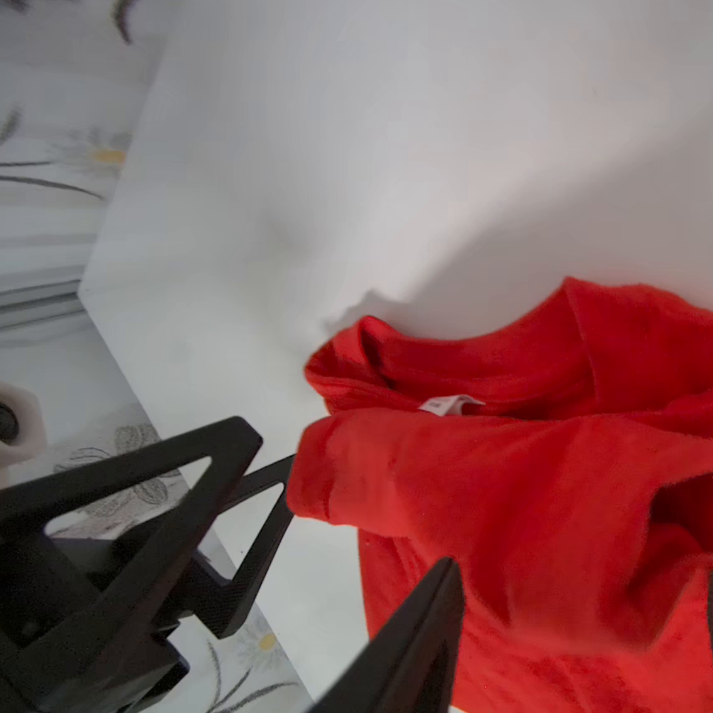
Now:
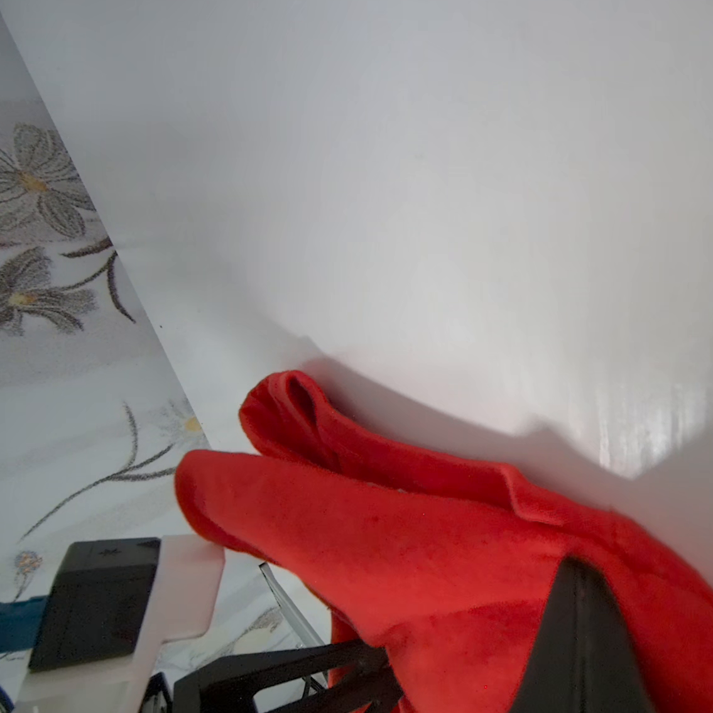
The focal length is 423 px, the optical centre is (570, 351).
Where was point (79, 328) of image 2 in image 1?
hidden
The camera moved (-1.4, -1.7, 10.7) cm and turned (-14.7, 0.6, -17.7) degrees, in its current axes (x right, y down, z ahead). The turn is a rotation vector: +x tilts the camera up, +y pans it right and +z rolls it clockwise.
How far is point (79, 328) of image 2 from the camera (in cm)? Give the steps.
Match in image 1: hidden, so can't triangulate
Depth by eye ≈ 47.7 cm
